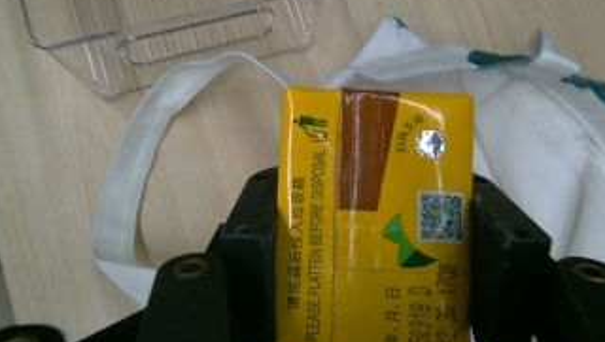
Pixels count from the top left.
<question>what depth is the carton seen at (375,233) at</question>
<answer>That's 7.0 cm.</answer>
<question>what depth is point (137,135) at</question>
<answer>That's 26.0 cm.</answer>
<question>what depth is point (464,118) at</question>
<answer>That's 7.3 cm.</answer>
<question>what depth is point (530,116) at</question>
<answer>That's 25.3 cm.</answer>
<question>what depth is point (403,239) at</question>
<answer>That's 7.0 cm.</answer>
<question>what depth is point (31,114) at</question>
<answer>That's 26.7 cm.</answer>
